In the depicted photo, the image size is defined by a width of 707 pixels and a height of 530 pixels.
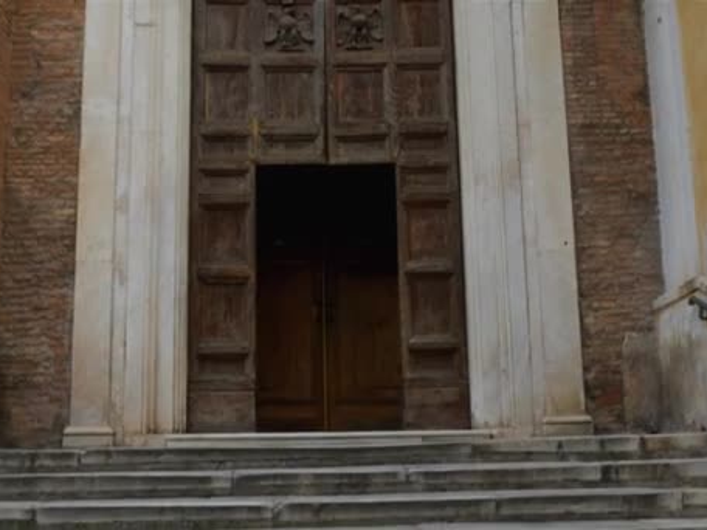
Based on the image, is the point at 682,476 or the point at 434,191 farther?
the point at 434,191

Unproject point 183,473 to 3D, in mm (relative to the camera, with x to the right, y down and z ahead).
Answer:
(-910, 1117, 5369)

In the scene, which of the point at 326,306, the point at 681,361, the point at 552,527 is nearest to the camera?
the point at 552,527

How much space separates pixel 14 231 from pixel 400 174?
2.86m

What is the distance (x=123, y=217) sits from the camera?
23.5 feet

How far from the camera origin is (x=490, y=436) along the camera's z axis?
22.6 ft

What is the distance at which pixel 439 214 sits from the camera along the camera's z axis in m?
7.57

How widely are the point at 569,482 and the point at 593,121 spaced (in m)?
3.04

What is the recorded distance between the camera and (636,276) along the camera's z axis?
23.7 feet

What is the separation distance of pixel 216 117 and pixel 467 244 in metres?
2.13

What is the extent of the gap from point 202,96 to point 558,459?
12.6 feet

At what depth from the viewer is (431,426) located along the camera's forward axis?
7.22 m

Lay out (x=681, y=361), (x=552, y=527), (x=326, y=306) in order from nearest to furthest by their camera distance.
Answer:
(x=552, y=527) < (x=681, y=361) < (x=326, y=306)

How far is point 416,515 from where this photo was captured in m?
4.96

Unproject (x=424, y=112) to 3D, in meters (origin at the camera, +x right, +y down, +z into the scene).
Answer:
(0.54, -1.17, 7.74)

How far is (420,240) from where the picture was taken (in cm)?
754

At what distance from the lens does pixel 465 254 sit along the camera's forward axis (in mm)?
7376

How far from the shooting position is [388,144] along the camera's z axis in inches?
301

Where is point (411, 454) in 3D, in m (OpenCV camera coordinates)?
(0.34, 1.11, 5.88)

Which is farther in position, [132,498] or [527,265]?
[527,265]

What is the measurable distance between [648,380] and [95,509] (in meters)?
3.96

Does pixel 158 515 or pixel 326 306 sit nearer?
pixel 158 515

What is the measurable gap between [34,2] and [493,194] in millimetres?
3712
